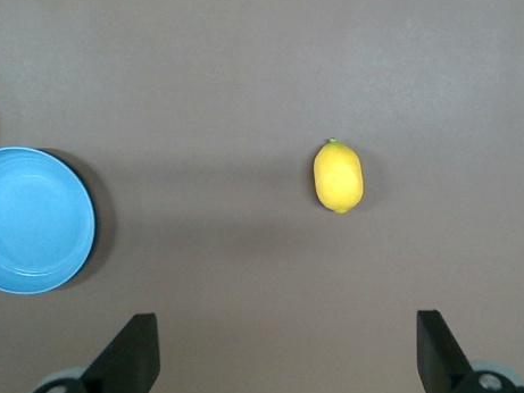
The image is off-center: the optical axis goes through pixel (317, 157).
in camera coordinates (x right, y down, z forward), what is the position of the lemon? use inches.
(1.0, 0.8, 21.0)
